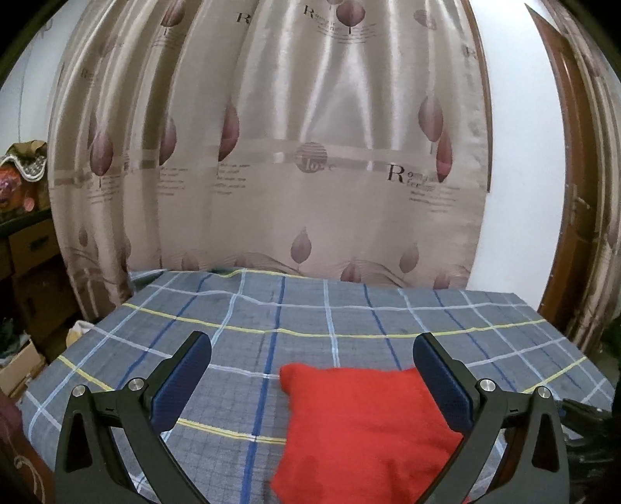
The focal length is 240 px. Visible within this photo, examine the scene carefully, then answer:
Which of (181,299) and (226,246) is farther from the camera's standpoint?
(226,246)

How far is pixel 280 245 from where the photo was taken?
1.984ft

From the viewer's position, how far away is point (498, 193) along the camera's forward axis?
0.528 meters

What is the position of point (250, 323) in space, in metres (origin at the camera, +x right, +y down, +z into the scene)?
(-0.114, 0.116, 0.434)

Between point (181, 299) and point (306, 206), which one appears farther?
point (306, 206)

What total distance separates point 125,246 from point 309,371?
637 millimetres

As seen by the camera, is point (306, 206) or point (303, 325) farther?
point (306, 206)

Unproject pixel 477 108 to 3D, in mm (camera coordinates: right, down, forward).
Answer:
(472, -435, 443)

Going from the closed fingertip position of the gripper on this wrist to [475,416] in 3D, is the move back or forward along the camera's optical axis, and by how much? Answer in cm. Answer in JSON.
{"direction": "back", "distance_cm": 8.1}

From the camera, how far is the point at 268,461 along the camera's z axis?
183 mm

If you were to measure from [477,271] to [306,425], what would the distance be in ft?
2.243

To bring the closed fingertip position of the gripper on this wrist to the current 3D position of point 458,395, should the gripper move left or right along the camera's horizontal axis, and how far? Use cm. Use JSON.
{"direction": "right", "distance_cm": 5.1}

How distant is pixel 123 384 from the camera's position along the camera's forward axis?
224 mm

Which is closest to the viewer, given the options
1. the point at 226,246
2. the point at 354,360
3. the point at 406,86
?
the point at 354,360

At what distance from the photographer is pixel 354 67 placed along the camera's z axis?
1.368ft

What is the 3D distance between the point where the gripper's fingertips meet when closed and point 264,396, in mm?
212

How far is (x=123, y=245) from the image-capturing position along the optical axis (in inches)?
21.38

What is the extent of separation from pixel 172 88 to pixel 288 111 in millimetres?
321

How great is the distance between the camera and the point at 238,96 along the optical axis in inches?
17.24

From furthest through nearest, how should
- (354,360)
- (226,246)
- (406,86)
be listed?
(226,246) > (406,86) > (354,360)

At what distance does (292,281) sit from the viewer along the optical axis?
0.595 m

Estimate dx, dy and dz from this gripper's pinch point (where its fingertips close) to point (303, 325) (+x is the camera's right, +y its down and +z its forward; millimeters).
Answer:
(-13, 87, 319)

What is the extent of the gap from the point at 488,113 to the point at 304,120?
548 mm

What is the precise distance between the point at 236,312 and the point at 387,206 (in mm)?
415

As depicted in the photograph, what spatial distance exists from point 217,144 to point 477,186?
0.686 metres

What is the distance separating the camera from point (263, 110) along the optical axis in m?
0.459

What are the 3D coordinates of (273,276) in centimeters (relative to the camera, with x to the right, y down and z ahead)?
(-9.3, 3.7, 59.7)
